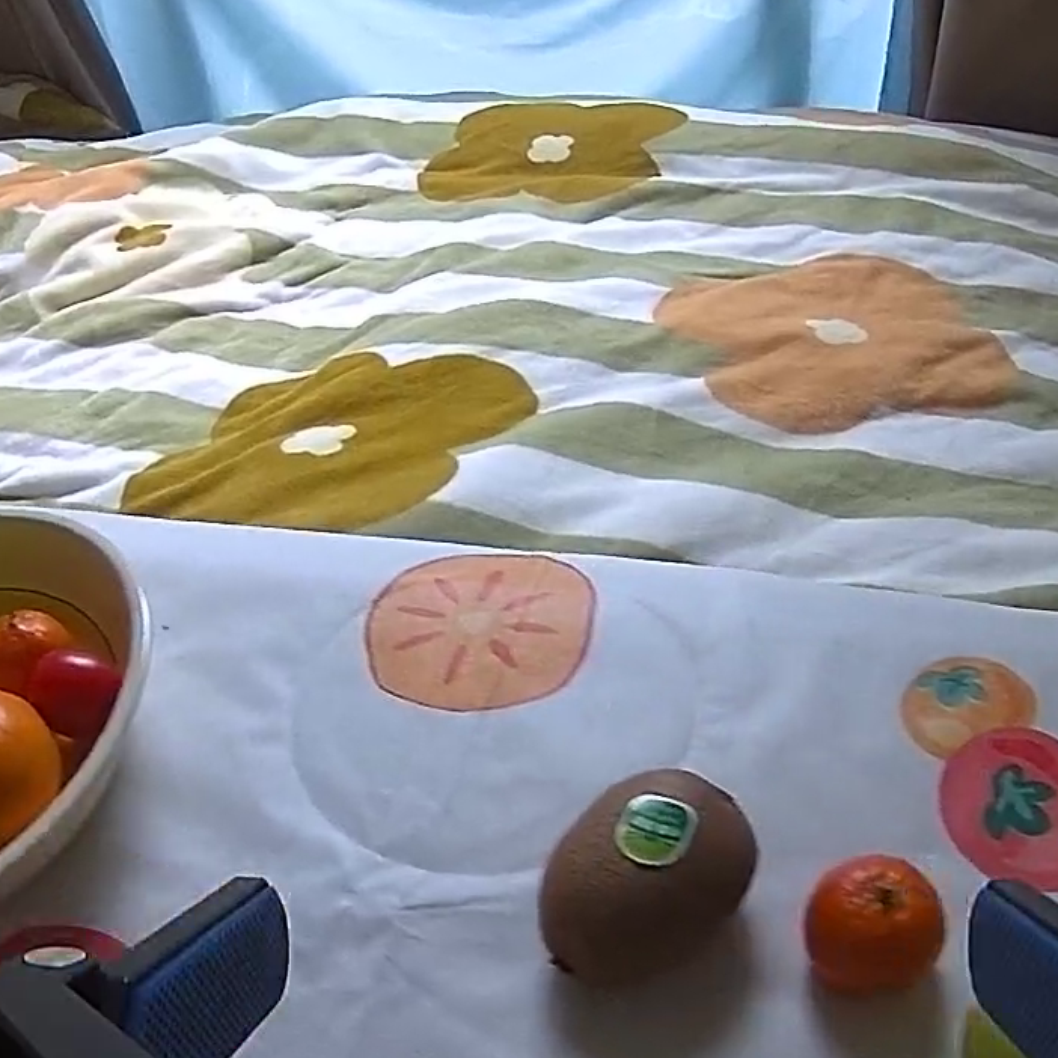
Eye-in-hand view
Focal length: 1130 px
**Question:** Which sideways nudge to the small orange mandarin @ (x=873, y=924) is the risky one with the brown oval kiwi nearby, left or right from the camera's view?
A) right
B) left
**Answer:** B

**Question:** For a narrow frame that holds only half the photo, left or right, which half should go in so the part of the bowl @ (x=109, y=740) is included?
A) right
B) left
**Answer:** B

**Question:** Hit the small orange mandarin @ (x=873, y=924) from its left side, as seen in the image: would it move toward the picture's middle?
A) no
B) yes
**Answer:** A

